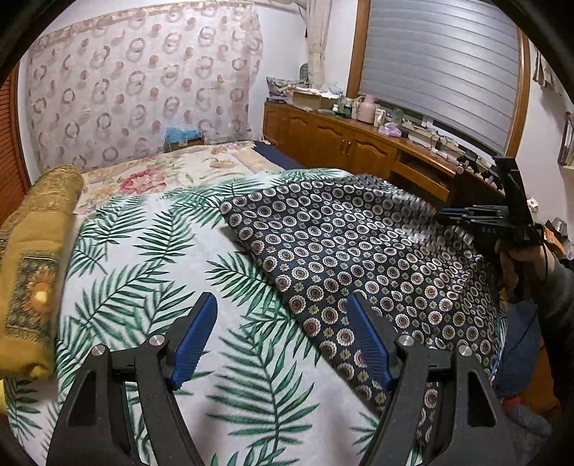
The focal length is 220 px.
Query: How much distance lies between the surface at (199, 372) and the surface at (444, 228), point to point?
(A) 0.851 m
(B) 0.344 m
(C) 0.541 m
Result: B
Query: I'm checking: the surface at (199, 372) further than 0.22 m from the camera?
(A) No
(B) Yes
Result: A
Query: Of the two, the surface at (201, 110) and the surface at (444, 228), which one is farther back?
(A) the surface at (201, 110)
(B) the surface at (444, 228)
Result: A
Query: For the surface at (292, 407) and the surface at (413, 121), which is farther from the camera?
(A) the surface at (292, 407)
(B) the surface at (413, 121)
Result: B
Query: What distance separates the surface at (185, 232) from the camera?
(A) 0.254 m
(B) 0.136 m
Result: A
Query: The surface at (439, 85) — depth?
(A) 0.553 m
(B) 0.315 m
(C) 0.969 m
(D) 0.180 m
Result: C
